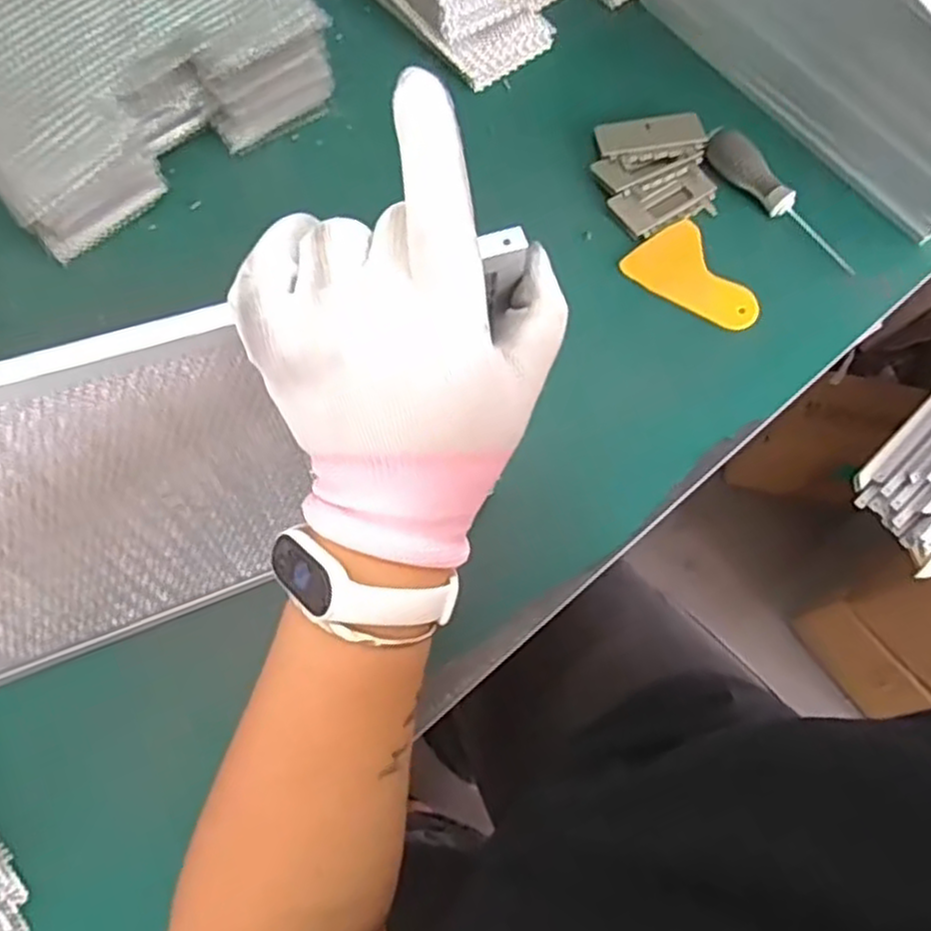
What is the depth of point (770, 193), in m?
0.580
